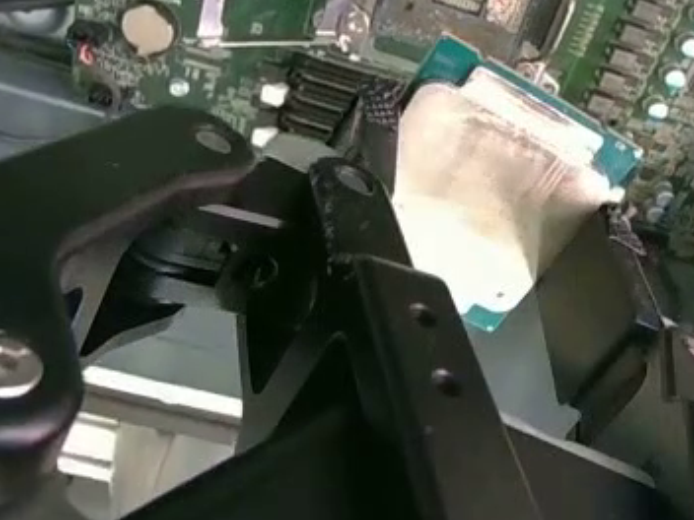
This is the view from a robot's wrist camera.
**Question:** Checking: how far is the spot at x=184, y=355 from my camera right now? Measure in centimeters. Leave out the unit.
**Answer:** 23.8

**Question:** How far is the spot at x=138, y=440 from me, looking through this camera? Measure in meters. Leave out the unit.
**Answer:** 0.452

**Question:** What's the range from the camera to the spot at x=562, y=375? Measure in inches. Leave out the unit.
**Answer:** 5.2

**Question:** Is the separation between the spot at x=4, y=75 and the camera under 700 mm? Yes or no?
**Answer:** Yes

